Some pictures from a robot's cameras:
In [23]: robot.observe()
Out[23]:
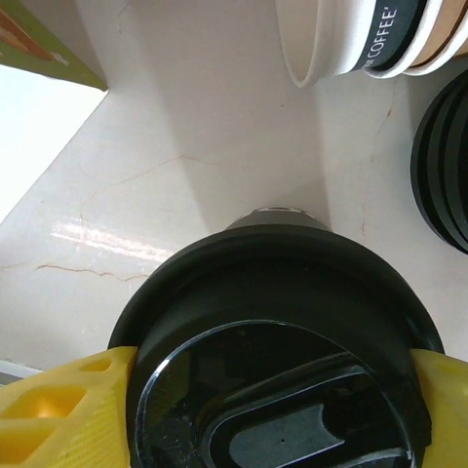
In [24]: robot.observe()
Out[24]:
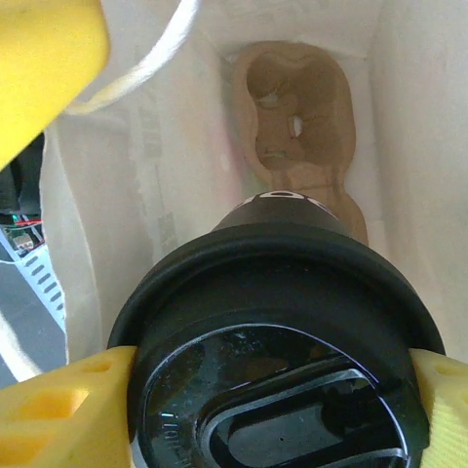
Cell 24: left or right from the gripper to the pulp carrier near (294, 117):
right
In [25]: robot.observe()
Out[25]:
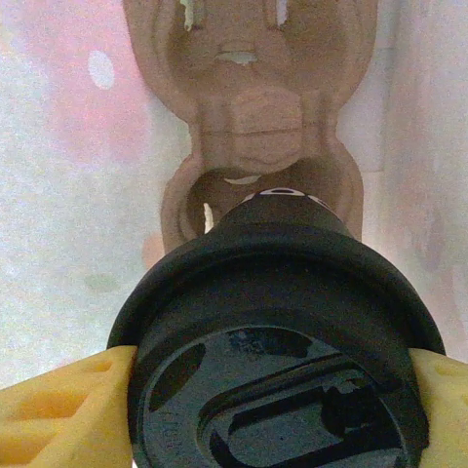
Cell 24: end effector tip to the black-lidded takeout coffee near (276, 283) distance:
2.8 centimeters
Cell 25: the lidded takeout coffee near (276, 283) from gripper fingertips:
2.8 centimeters
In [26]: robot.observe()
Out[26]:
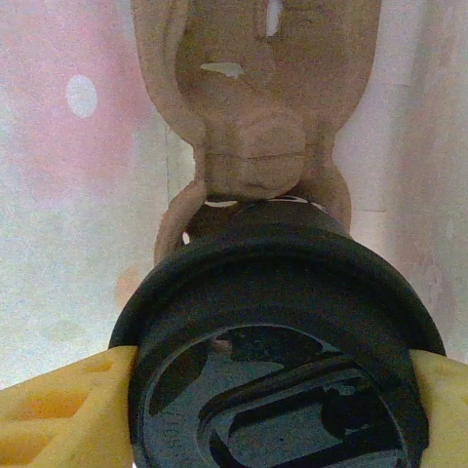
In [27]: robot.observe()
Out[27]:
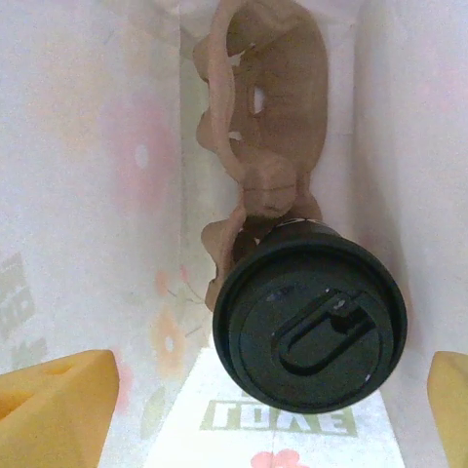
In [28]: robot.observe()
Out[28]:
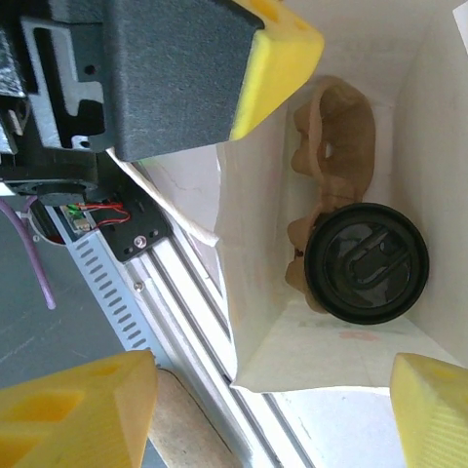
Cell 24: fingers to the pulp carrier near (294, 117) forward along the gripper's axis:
25.6 centimeters
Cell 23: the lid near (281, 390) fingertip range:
1.5 centimeters
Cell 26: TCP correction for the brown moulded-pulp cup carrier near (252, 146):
0.8 centimeters left, then 4.0 centimeters up
